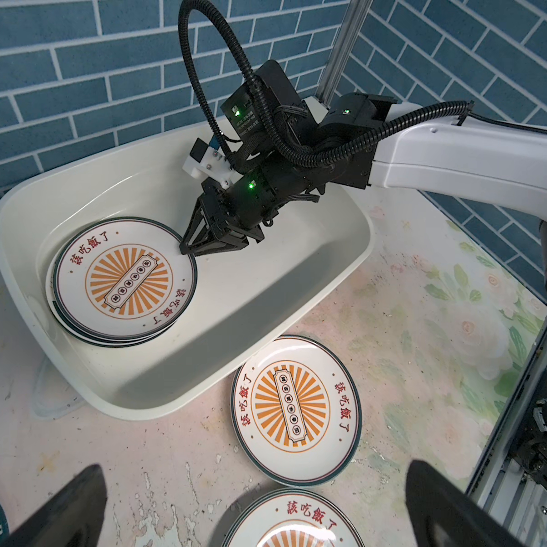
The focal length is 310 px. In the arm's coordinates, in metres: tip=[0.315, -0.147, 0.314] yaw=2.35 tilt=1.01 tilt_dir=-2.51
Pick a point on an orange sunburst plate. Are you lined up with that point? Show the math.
Orange sunburst plate: pixel (123, 279)
Where the gripper would land, going straight down: (190, 490)
Error right in the image: about -0.112 m
Error up in the image: about 0.231 m
Image right, in the arm's axes = (cos(yaw), sin(yaw)) = (cos(2.35), sin(2.35)) = (-0.703, 0.711)
Image up, in the arm's axes = (-sin(yaw), cos(yaw)) = (-0.711, -0.703)
Move = error right * image right + error up * image up = -0.112 * (-0.703, 0.711) + 0.231 * (-0.711, -0.703) = (-0.086, -0.242) m
Target = tip + move = (0.315, -0.147) + (-0.086, -0.242) = (0.229, -0.389) m
Length of the move = sqrt((-0.086)^2 + (-0.242)^2) = 0.257 m
Lined up (within 0.02 m)? 0.257 >= 0.02, so no
